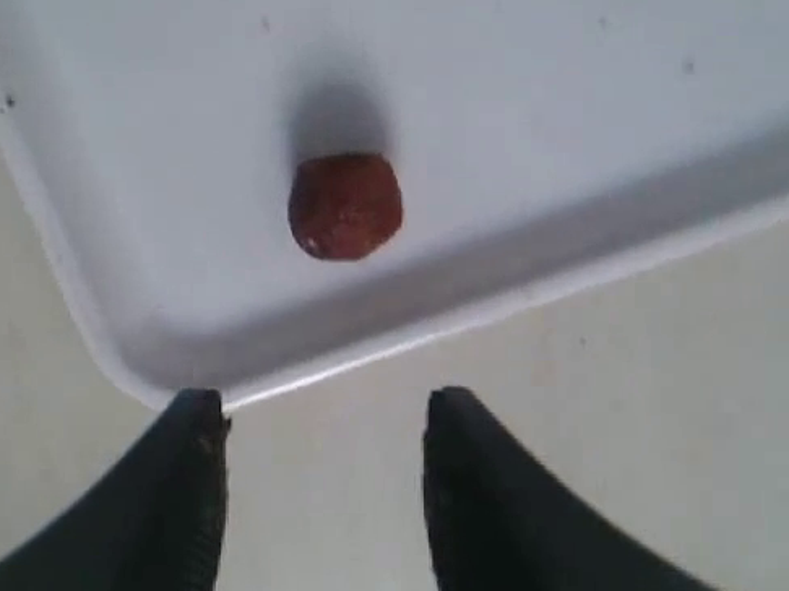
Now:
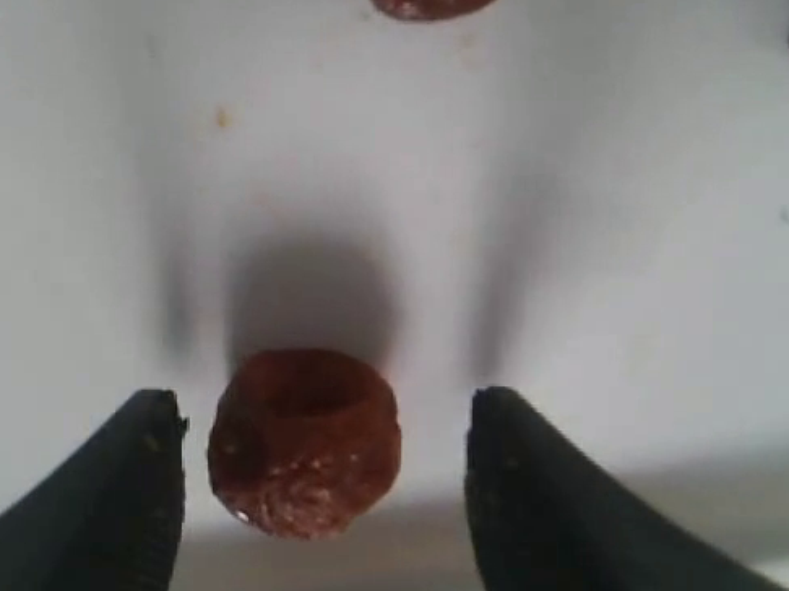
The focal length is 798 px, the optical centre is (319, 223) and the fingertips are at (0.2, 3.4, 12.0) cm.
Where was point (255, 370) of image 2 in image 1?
[310, 166]
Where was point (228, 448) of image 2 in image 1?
[298, 204]
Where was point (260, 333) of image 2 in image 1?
[311, 145]
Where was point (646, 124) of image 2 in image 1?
out of view
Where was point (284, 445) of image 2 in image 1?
[331, 187]
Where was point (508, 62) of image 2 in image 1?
out of view
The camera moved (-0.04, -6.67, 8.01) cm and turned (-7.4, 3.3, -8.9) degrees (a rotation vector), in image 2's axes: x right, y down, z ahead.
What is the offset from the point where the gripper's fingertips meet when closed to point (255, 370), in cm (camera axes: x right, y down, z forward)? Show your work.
In image 1: (310, 166)
Lens distortion: small
Corrected for the turn = (310, 166) rotated by (7.4, -3.3, 8.9) degrees = (281, 57)
Shift in y = 57 - 370 = -313 px
Pixels from centre = 57 - 223 = -166 px
Depth = (focal length * move down - pixels from centre * move ahead) / shift = (798 * (-6.67) - (-166) * 8.01) / (-313) = (-5322.66 - (-1329.66)) / (-313) = -3993 / (-313) = 12.8 cm
Right of the camera = (x - centre x) * depth / focal length = (255 - 319) * 12.8 / 798 = -1.0 cm
Down from the camera = (y - centre y) * depth / focal length = (370 - 223) * 12.8 / 798 = 2.4 cm
From the fingertips = (right, down, depth) - fingertips = (-1.0, 2.4, 12.8) - (0.2, 3.4, 12.0) = (-1.2, -1.0, 0.8) cm
Would closing now pinch that exact spot? maybe
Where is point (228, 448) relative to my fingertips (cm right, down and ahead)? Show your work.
In image 1: (298, 204)
Lens distortion: small
Corrected for the turn = (298, 204) rotated by (7.4, -3.3, 8.9) degrees = (263, 93)
Shift in y = 93 - 448 = -355 px
Pixels from centre = 93 - 223 = -130 px
Depth = (focal length * move down - pixels from centre * move ahead) / shift = (798 * (-6.67) - (-130) * 8.01) / (-355) = (-5322.66 - (-1041.3)) / (-355) = -4281.36 / (-355) = 12.1 cm
Right of the camera = (x - centre x) * depth / focal length = (228 - 319) * 12.1 / 798 = -1.4 cm
Down from the camera = (y - centre y) * depth / focal length = (448 - 223) * 12.1 / 798 = 3.4 cm
From the fingertips = (right, down, depth) - fingertips = (-1.4, 3.4, 12.1) - (0.2, 3.4, 12.0) = (-1.6, 0.0, 0.1) cm
Would closing now pinch that exact spot? yes
